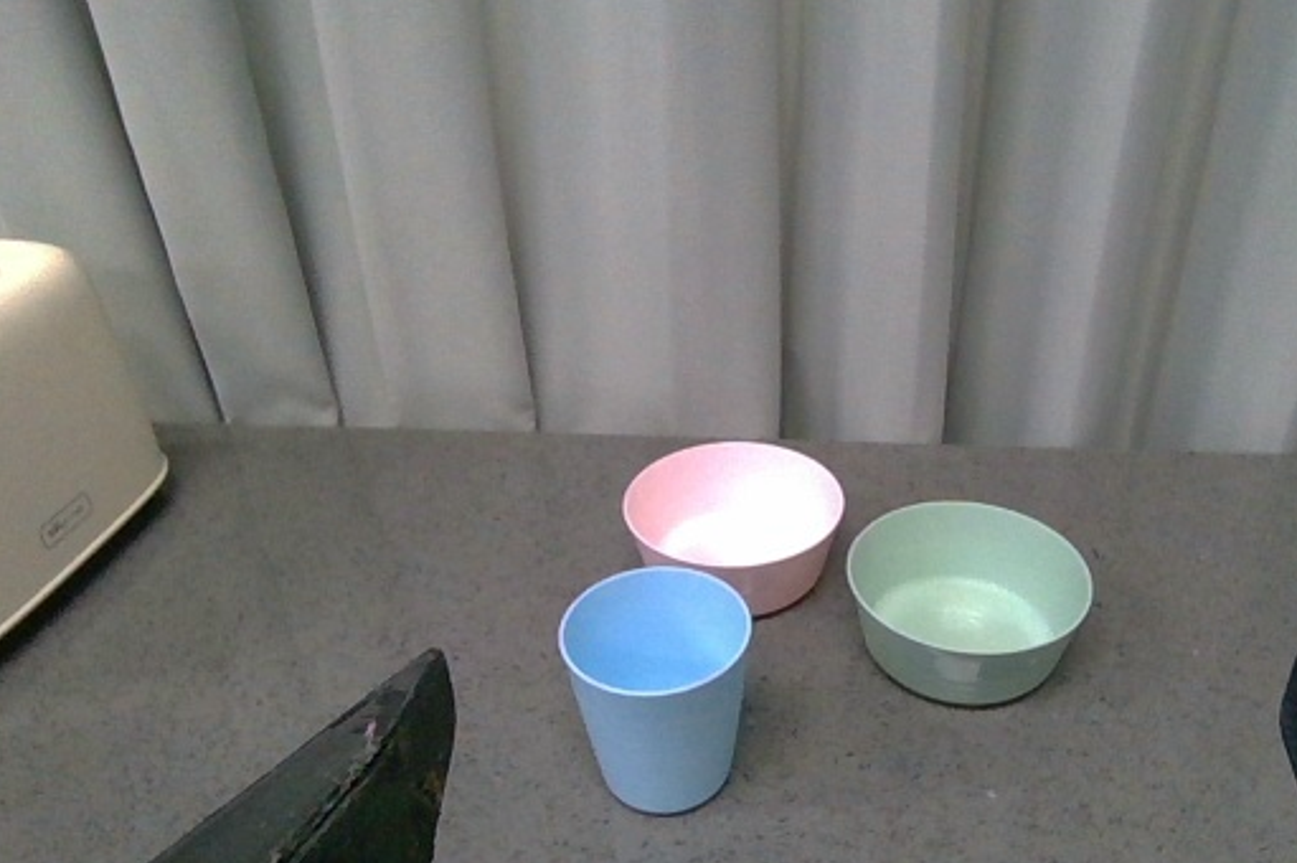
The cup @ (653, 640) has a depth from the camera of 45.1cm.
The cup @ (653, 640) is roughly 6.5cm across.
